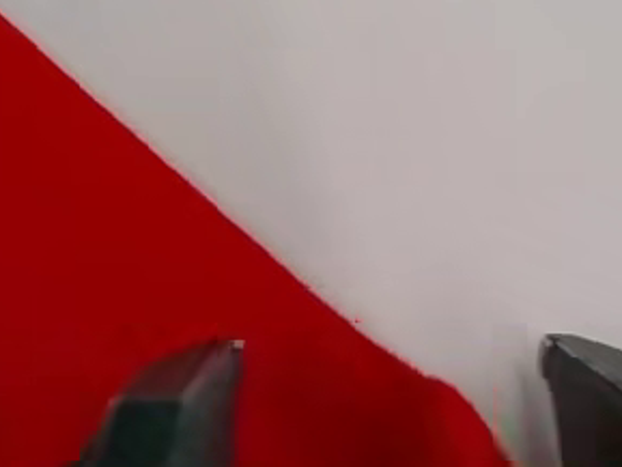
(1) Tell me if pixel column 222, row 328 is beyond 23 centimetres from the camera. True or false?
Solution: false
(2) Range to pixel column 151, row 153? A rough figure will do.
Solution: The depth is 13 centimetres.
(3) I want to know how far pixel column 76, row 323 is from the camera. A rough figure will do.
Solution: The camera is 11 centimetres from pixel column 76, row 323.
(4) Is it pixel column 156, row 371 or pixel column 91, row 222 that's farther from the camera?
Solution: The farther one is pixel column 91, row 222.
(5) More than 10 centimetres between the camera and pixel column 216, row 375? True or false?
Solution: false
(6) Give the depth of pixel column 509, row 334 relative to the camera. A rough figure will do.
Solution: Approximately 11 centimetres.
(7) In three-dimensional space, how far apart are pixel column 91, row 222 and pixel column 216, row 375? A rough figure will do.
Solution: Somewhere around 5 centimetres.
